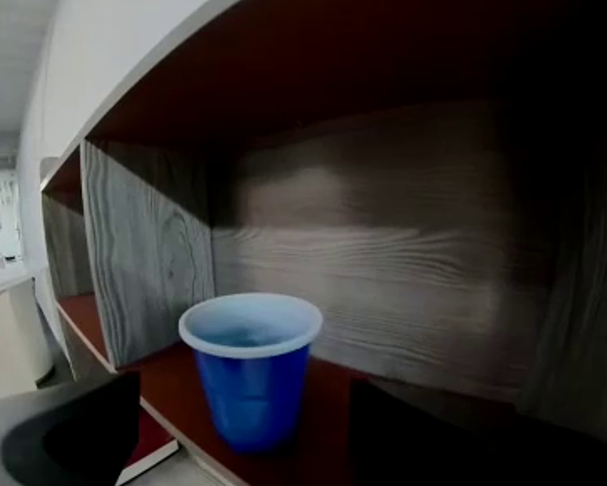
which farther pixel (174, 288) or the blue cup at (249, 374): pixel (174, 288)
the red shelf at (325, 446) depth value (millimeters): 121
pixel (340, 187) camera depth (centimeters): 19.9
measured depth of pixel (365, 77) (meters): 0.133
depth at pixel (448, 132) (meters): 0.159
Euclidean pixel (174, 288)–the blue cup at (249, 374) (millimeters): 171
